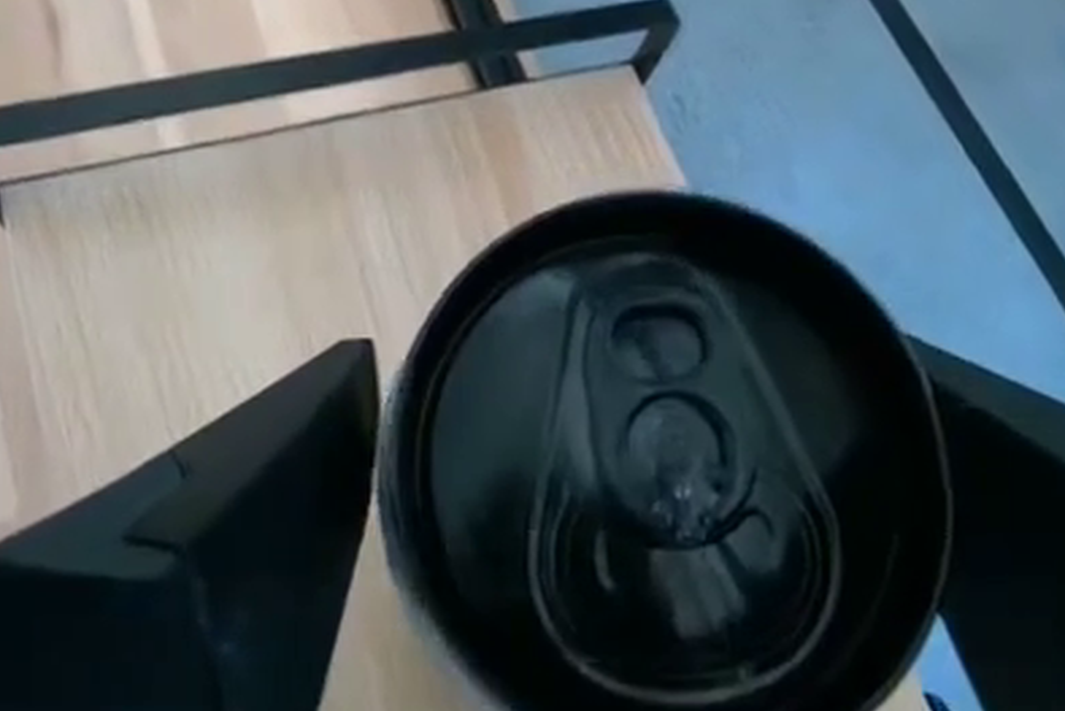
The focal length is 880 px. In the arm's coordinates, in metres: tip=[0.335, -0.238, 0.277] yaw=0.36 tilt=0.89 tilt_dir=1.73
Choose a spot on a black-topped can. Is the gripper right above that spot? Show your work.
Black-topped can: at (631, 325)
Spot straight below the gripper: (610, 388)
Offset right in the picture ≈ -0.004 m
Offset up in the picture ≈ 0.001 m
Picture right, in the arm's axes = (cos(yaw), sin(yaw)) = (cos(0.36), sin(0.36)) = (0.936, 0.352)
Picture up, in the arm's axes = (-sin(yaw), cos(yaw)) = (-0.352, 0.936)
Move = offset right × picture right + offset up × picture up = -0.004 × (0.936, 0.352) + 0.001 × (-0.352, 0.936) = (-0.004, 0.000) m
New position = tip + move = (0.335, -0.238) + (-0.004, 0.000) = (0.331, -0.238) m
Distance to move = √((-0.004)² + 0.000²) = 0.004 m
Lined up (within 0.02 m)? 0.004 < 0.02, so yes
